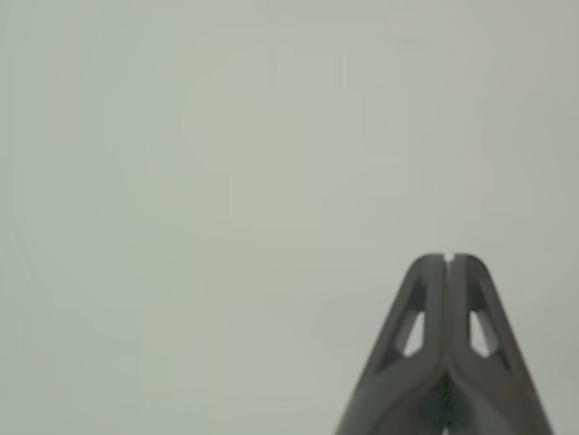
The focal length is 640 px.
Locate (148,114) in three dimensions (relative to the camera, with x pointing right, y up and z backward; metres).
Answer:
(-0.120, 0.093, -0.615)

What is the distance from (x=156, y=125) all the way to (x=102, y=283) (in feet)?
0.612

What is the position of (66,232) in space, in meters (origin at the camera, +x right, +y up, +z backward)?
(-0.209, -0.015, -0.684)

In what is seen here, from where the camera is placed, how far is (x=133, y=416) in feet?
2.584

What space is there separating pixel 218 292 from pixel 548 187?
1.169 feet

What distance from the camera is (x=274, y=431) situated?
77.6 centimetres

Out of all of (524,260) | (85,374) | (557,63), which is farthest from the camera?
(85,374)

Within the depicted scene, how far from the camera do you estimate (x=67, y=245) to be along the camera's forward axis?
0.691 meters

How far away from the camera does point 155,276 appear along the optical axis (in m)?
0.696

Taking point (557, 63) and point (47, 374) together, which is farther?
point (47, 374)

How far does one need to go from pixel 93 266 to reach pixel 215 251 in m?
0.123

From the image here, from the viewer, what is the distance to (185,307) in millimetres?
708

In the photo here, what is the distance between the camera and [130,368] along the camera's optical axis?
75.5 cm

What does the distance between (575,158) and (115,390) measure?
566mm

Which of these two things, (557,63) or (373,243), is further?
(373,243)

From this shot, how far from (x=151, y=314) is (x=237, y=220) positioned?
151mm

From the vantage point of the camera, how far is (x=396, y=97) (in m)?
0.571

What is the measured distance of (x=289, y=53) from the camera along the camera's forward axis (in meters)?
0.569

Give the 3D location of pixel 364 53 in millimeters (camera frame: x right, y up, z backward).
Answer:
(65, 145, -558)

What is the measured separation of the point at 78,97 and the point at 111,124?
34mm

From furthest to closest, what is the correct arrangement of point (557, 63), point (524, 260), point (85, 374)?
point (85, 374) → point (524, 260) → point (557, 63)

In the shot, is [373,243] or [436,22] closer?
[436,22]

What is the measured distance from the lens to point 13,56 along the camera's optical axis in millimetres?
608
